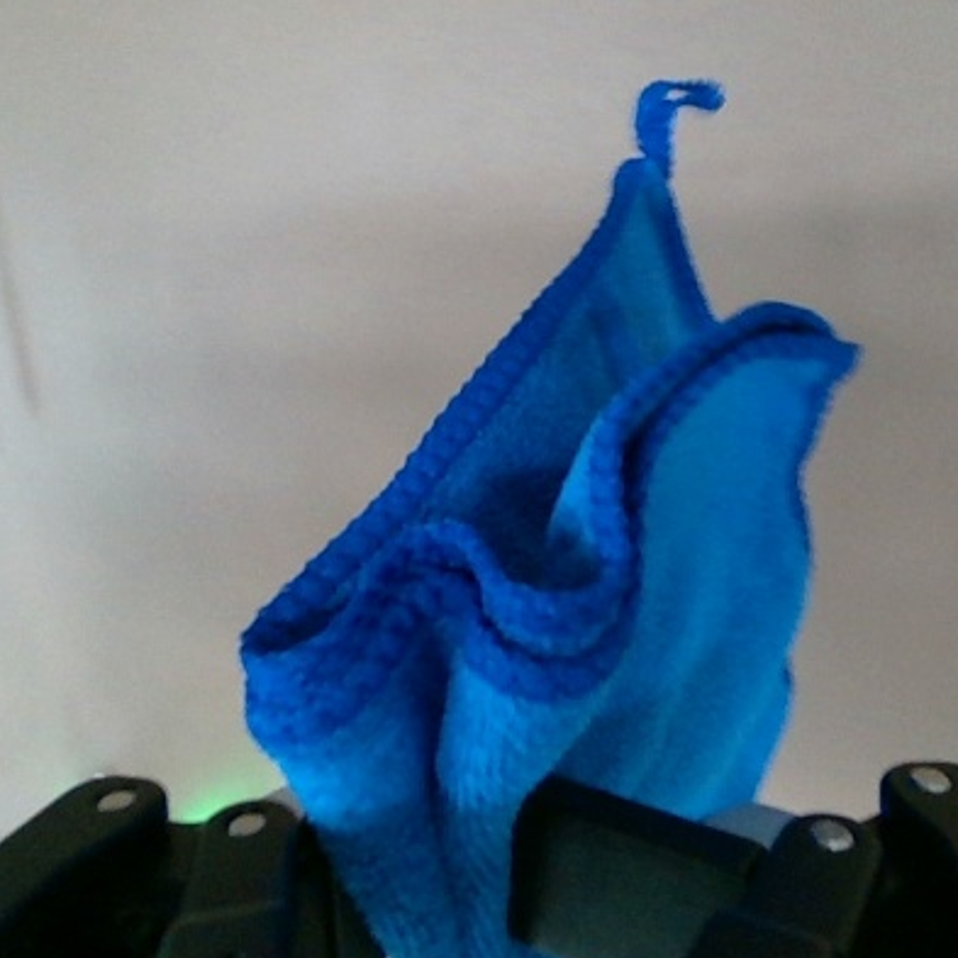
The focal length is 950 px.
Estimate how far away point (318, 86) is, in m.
0.556
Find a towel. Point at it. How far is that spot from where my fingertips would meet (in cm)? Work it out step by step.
Where the fingertips would meet: pixel (504, 734), depth ≈ 16.4 cm
Towel: pixel (569, 588), depth ≈ 10.6 cm
Forward = object depth − fingertip depth = 10.6 − 16.4 = -5.8 cm
Right of the fingertips ≈ 1.1 cm
Down from the fingertips ≈ -3.8 cm
Distance = √(forward² + right² + down²) = √((-5.8)² + 1.1² + (-3.8)²) = 7.0 cm
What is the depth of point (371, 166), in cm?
55.2
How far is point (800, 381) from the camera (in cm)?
13.5
